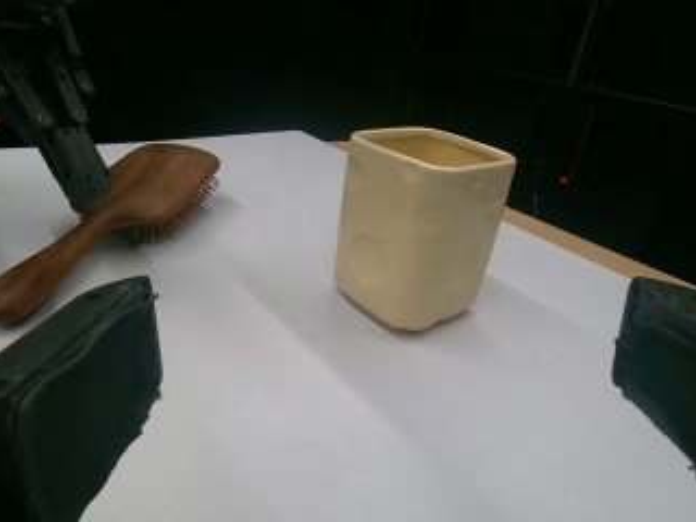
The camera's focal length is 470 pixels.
how far away is the surface at (129,405) from the camera in this shot
1. 8.0 centimetres
2. 3.7 centimetres
3. 0.8 centimetres
4. 1.7 centimetres
Answer: 1. 8.0 centimetres
Does the camera see the surface at (292,305) at a greater distance than the surface at (566,409)?
1. No
2. Yes
Answer: 2. Yes
If I'm looking through this camera, how far away is the surface at (675,255)?
1. 36.4 centimetres
2. 75.7 centimetres
3. 157.5 centimetres
Answer: 3. 157.5 centimetres
How far from the camera would you say the surface at (209,225) is?
1. 64.0 centimetres
2. 40.9 centimetres
3. 26.1 centimetres
4. 16.7 centimetres
Answer: 2. 40.9 centimetres
what's the real distance the surface at (129,405) to the surface at (651,192)
1. 79.7 centimetres
2. 168.5 centimetres
Answer: 2. 168.5 centimetres
What's the depth to the surface at (651,192)?
1. 144.2 centimetres
2. 74.3 centimetres
3. 38.3 centimetres
Answer: 1. 144.2 centimetres
In this picture, how far from the camera is the surface at (394,407)?
1. 236.8 centimetres
2. 51.8 centimetres
3. 110.7 centimetres
4. 24.2 centimetres
Answer: 4. 24.2 centimetres
